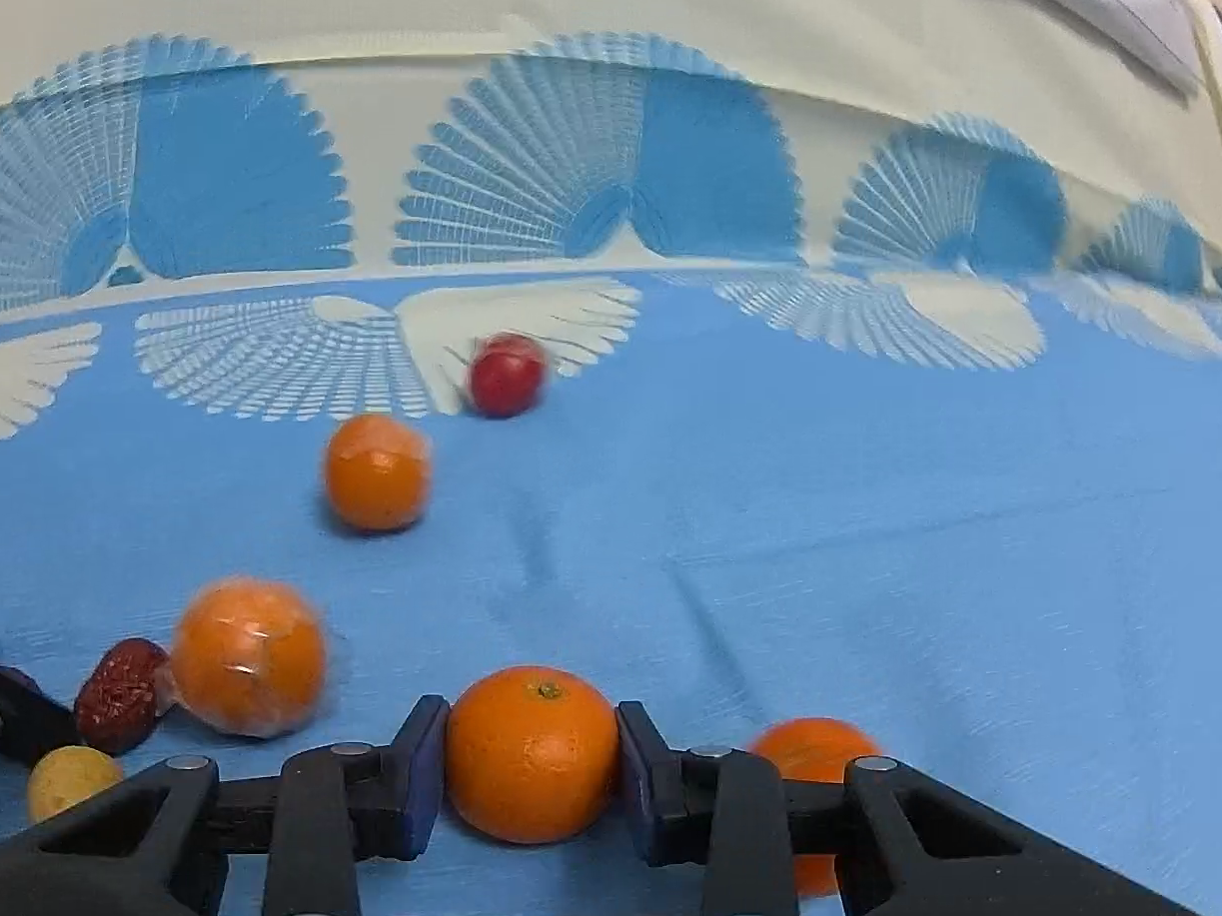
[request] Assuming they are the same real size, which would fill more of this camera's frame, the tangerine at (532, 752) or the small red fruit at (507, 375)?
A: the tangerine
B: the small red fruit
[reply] A
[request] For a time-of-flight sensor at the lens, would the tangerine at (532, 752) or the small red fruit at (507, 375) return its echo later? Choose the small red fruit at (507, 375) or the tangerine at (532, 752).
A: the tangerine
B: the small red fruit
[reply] B
